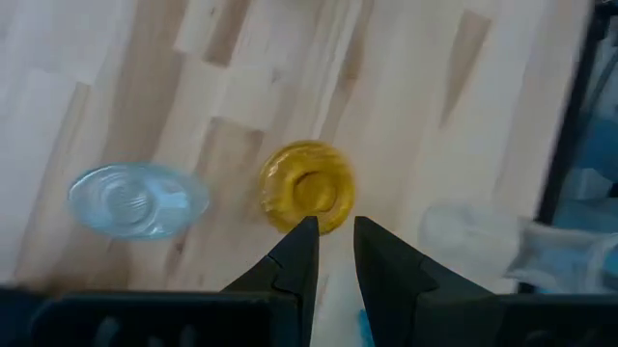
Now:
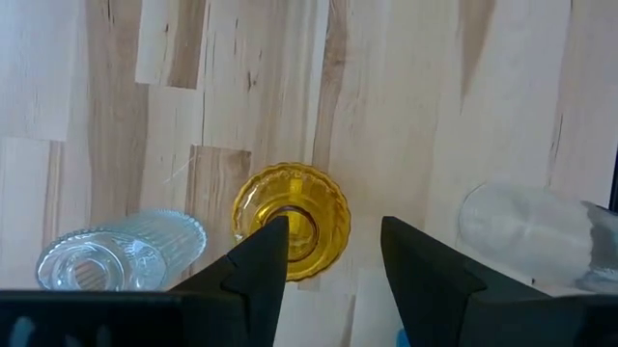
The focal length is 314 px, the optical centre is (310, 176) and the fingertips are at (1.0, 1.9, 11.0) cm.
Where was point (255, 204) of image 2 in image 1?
[278, 173]
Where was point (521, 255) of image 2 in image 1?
[466, 252]
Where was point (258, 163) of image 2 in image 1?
[269, 144]
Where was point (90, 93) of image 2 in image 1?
[128, 49]
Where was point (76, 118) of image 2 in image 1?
[109, 67]
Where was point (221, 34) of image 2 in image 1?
[258, 30]
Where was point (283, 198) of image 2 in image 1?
[302, 170]
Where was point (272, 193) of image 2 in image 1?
[293, 165]
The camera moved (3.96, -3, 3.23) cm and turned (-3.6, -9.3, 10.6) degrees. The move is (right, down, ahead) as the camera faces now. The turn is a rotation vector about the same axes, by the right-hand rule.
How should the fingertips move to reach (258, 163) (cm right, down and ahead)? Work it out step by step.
In image 1: (269, 144)
Lens distortion: small
Corrected for the turn = (269, 144) rotated by (3.6, 9.3, -10.6) degrees = (313, 128)
Parallax in x = 313 - 258 = 55 px
Pixels from centre = 313 - 310 = 3 px
Depth = (focal length * move right - pixels from centre * move ahead) / parallax = (314 * 3.96 - 3 * 3.23) / 55 = (1243.44 - 9.69) / 55 = 1233.75 / 55 = 22.4 cm
Right of the camera = (x - centre x) * depth / focal length = (258 - 310) * 22.4 / 314 = -3.7 cm
Down from the camera = (y - centre y) * depth / focal length = (163 - 176) * 22.4 / 314 = -0.9 cm
From the fingertips = (right, down, depth) - fingertips = (-3.7, -0.9, 22.4) - (1.0, 1.9, 11.0) = (-4.7, -2.8, 11.4) cm
Between the fingers? no
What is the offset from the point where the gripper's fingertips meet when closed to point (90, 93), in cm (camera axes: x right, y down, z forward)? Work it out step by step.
In image 1: (128, 49)
Lens distortion: small
Corrected for the turn = (128, 49) rotated by (3.6, 9.3, -10.6) degrees = (167, 66)
Parallax in x = 167 - 90 = 77 px
Pixels from centre = 167 - 310 = -143 px
Depth = (focal length * move right - pixels from centre * move ahead) / parallax = (314 * 3.96 - (-143) * 3.23) / 77 = (1243.44 - (-461.89)) / 77 = 1705.33 / 77 = 22.1 cm
Right of the camera ≈ -15.8 cm
Down from the camera ≈ -5.9 cm
From the fingertips = (right, down, depth) - fingertips = (-15.8, -5.9, 22.1) - (1.0, 1.9, 11.0) = (-16.8, -7.8, 11.1) cm
Between the fingers? no
